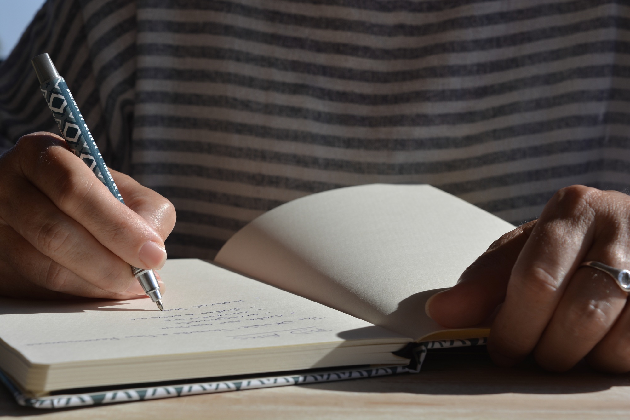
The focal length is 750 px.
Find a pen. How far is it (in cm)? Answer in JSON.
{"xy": [83, 146], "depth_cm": 35.4}
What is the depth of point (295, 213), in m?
0.433
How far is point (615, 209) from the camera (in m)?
0.301
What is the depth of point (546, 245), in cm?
29.1
